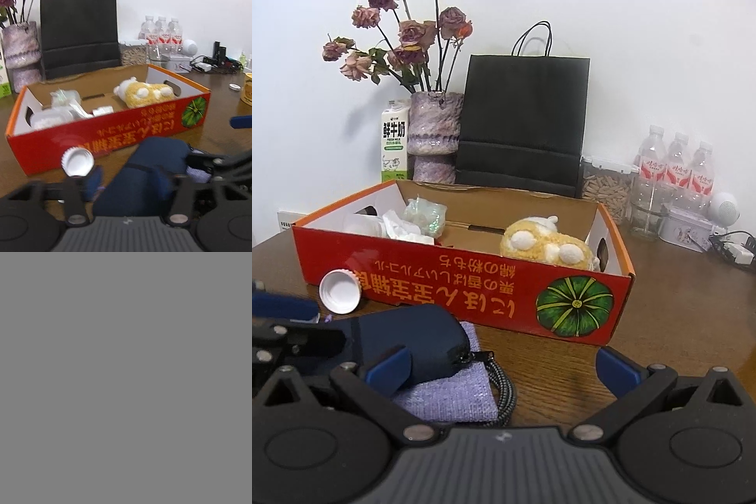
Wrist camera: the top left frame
1. What is the distance between the camera and the red cardboard box seen at (107, 130)?
226 mm
2. How far does the black paper bag seen at (79, 32) lie from the point of view of this shot?
485 mm
3. Which sits further from the lens, the white bottle cap seen at (77, 164) or the spot at (243, 134)?
The spot at (243, 134)
